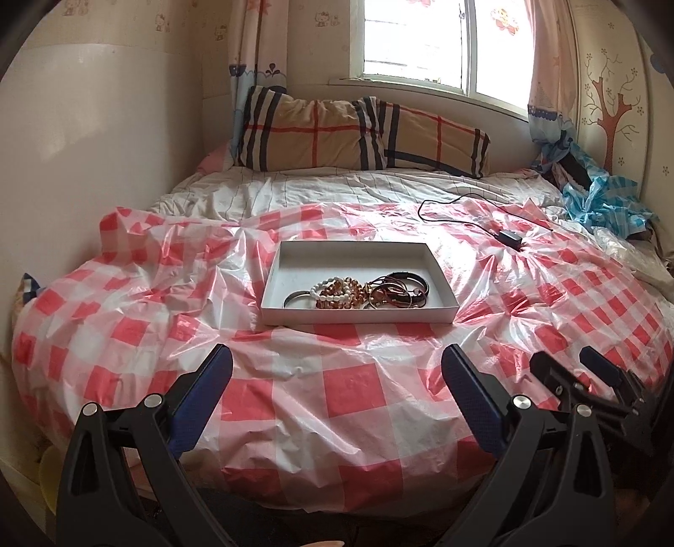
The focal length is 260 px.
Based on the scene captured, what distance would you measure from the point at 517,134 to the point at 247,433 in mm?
1743

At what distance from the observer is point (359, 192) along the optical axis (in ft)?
2.91

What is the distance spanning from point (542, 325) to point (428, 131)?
1.02 m

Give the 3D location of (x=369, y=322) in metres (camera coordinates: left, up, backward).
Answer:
(-0.049, -0.069, -0.362)

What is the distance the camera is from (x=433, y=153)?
3.404 feet

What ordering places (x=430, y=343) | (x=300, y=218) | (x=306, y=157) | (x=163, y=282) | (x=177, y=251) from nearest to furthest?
(x=430, y=343) → (x=163, y=282) → (x=177, y=251) → (x=300, y=218) → (x=306, y=157)

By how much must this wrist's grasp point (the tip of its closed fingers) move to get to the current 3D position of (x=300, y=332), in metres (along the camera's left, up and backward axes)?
(0.044, -0.041, -0.195)

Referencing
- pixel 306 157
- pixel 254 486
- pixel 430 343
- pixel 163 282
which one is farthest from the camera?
pixel 306 157

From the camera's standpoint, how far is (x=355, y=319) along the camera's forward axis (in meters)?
0.36

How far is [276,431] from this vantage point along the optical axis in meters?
0.21

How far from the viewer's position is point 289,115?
3.083 ft

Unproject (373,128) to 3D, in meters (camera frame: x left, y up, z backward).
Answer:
(-0.170, 0.646, -1.012)

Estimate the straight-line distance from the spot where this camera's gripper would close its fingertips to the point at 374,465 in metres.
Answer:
0.14

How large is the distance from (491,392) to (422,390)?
0.20 metres

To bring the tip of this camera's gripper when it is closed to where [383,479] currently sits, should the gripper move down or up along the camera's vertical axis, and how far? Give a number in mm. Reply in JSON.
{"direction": "down", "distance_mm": 146}

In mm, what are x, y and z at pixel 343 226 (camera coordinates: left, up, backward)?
(-20, 118, -639)

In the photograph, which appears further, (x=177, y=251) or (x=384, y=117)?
(x=384, y=117)

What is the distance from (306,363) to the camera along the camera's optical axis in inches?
10.95

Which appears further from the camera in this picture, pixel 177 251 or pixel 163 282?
pixel 177 251

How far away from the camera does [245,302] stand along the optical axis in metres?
0.39

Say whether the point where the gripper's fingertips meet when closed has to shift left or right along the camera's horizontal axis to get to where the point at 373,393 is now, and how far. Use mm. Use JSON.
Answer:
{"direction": "right", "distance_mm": 38}

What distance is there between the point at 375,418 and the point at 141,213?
2.370ft

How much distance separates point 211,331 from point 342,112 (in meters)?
1.03

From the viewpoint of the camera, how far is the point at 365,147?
1.01 meters

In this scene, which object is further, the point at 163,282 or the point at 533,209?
the point at 533,209

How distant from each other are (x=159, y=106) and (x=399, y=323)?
1134 millimetres

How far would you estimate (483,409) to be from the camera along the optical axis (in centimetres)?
6.9
